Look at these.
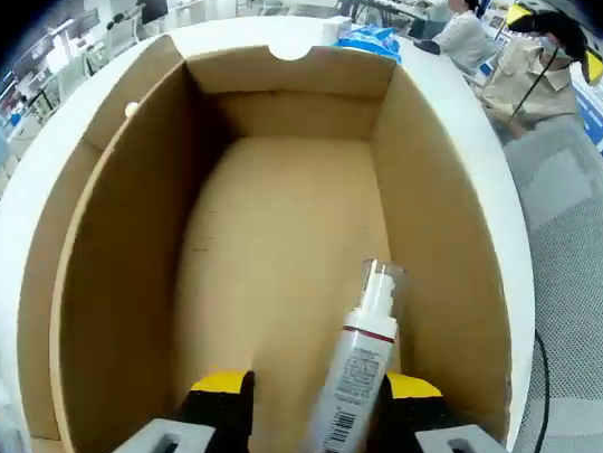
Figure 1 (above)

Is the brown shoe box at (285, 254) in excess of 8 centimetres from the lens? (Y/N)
Y

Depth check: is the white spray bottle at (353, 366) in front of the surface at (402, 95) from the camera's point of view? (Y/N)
Y

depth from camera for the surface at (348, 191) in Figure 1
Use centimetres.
17.4 centimetres

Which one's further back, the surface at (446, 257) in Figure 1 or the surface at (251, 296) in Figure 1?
the surface at (251, 296) in Figure 1

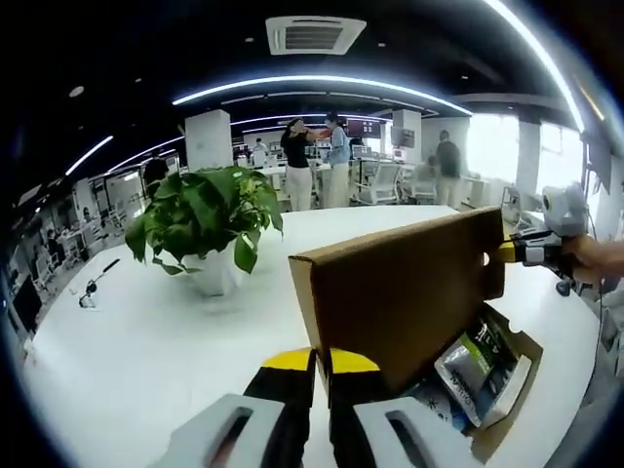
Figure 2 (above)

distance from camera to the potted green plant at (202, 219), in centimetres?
27.9 centimetres

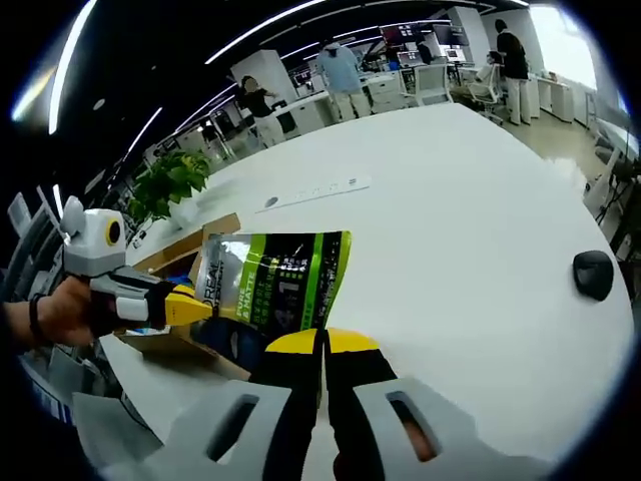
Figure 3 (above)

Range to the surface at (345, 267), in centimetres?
12.4 centimetres

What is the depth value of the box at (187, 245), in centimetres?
48.2 centimetres

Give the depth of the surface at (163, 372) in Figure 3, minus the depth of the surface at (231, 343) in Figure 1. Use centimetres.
12.8 centimetres

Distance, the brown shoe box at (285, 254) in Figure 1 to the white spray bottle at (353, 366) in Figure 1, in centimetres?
8.6 centimetres

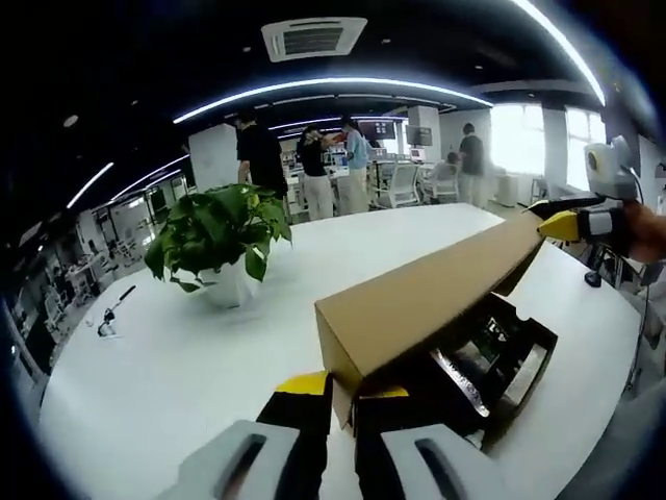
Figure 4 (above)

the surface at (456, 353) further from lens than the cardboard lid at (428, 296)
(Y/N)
Y

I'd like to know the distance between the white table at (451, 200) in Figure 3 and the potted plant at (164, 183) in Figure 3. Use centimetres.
81.9 centimetres

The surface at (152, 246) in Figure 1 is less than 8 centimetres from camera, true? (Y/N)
N

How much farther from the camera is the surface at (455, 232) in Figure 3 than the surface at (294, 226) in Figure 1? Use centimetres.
9.4 centimetres

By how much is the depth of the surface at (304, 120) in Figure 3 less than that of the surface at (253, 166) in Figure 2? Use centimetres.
189.0 centimetres

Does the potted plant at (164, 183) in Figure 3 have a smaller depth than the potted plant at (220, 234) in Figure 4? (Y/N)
N

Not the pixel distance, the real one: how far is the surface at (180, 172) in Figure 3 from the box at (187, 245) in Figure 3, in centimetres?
28.8 centimetres

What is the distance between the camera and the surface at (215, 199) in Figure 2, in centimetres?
30.8 centimetres

